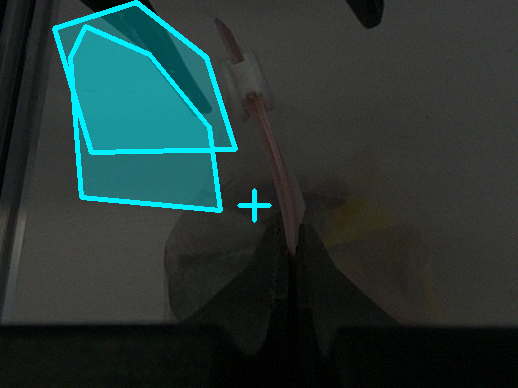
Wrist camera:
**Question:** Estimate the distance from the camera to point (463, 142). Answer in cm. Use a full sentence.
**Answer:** Looking through the camera, point (463, 142) is about 42.8 centimetres away.

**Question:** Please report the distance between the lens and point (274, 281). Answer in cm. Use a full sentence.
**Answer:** The z-distance from the camera to point (274, 281) is 10.1 centimetres.

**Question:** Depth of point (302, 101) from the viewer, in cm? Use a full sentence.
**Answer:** The camera depth at point (302, 101) is 45.0 centimetres.

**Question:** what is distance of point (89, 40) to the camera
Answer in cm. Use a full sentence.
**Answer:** Point (89, 40) sits 48.3 centimetres from the camera.

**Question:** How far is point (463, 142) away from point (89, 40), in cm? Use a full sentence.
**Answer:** Taking depth into account, point (463, 142) and point (89, 40) are 35.3 centimetres apart.

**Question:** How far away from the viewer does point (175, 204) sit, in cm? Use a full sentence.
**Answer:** The range from the camera to point (175, 204) is 43.2 centimetres.

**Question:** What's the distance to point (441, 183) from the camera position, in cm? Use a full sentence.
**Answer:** The z-distance from the camera to point (441, 183) is 42.0 centimetres.

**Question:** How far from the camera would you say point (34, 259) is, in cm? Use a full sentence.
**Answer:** The camera's distance to point (34, 259) comes out to 42.8 centimetres.

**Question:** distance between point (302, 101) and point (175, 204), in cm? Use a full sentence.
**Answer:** A string stretched from point (302, 101) to point (175, 204) would measure 14.2 centimetres.

